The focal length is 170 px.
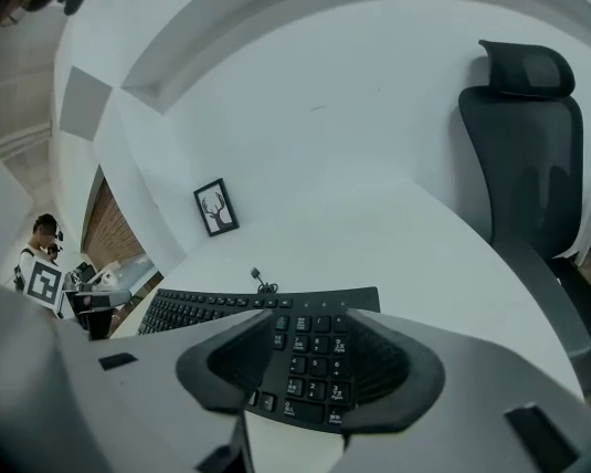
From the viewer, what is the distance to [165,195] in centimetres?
52.9

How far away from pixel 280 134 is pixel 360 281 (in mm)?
466

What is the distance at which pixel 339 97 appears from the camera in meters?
0.364

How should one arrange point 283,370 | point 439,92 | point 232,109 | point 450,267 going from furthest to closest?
point 232,109
point 439,92
point 450,267
point 283,370

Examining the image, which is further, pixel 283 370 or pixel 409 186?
pixel 409 186

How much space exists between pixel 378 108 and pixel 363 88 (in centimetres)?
6.8

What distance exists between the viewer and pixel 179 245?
57.7 cm

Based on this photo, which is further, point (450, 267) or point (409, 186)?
point (409, 186)

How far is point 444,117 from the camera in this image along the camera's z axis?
11.78 inches

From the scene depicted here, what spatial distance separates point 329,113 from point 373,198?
272 mm

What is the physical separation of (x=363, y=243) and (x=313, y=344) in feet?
0.632

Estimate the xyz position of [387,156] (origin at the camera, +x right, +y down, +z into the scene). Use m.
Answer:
(0.264, -0.232, 0.411)

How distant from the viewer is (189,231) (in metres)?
0.611

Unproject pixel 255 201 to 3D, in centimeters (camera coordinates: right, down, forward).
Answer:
(-14.7, -12.7, 59.9)

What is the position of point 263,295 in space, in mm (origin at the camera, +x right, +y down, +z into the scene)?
(-41, 76, 208)

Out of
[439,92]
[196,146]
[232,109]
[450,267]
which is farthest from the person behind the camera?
[196,146]

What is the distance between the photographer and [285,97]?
0.398m

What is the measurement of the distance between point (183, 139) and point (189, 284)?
1.807 ft

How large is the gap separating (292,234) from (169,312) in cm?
29.6

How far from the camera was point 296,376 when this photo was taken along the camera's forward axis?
12.2 centimetres

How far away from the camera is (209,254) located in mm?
510

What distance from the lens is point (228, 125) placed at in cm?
47.9

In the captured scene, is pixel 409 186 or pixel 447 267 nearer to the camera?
pixel 447 267
